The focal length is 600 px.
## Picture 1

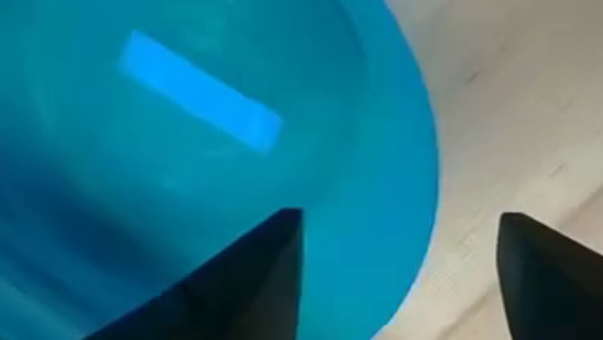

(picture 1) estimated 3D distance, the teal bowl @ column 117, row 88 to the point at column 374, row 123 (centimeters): 6.5
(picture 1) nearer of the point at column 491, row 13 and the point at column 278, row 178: point at column 491, row 13
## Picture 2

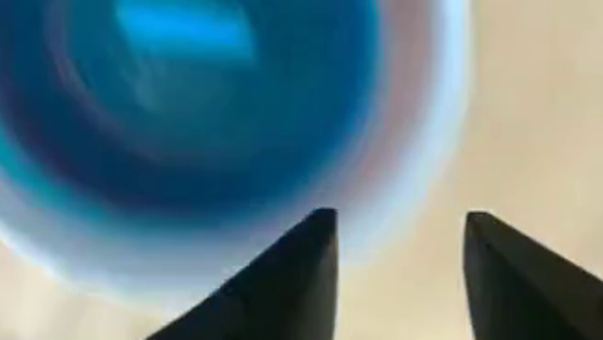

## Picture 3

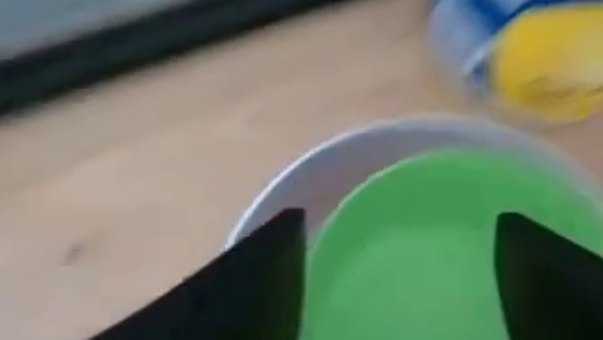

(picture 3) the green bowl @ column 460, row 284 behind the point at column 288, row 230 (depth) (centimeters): 8.9
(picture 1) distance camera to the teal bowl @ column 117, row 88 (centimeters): 15.3
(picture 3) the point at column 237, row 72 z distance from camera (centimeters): 26.9
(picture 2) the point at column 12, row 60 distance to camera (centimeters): 19.7
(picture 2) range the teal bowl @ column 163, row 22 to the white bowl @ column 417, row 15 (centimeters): 8.9
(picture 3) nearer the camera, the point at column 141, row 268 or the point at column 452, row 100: point at column 141, row 268
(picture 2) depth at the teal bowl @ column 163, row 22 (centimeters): 21.1
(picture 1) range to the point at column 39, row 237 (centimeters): 15.3
